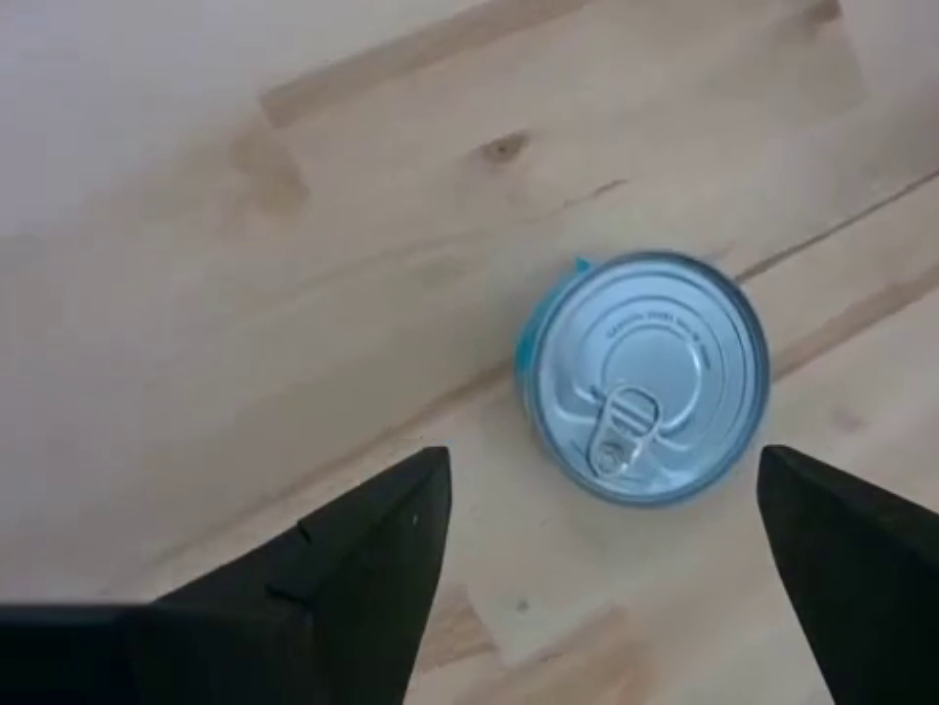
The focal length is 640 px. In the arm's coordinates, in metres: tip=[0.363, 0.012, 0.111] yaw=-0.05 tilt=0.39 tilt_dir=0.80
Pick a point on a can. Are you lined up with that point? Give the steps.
Can: at (644, 376)
Where the gripper would land: (493, 392)
Error right in the picture ≈ 0.046 m
Error up in the picture ≈ 0.007 m
Picture right, in the arm's axes = (cos(yaw), sin(yaw)) = (cos(-0.05), sin(-0.05)) = (0.999, -0.050)
Picture up, in the arm's axes = (-sin(yaw), cos(yaw)) = (0.050, 0.999)
Move = error right · picture right + error up · picture up = 0.046 · (0.999, -0.050) + 0.007 · (0.050, 0.999) = (0.046, 0.005) m
Goal = tip + move = (0.363, 0.012) + (0.046, 0.005) = (0.409, 0.017) m
Distance to move = √(0.046² + 0.005²) = 0.046 m
Lined up (within 0.02 m)? 0.046 ≥ 0.02, so no
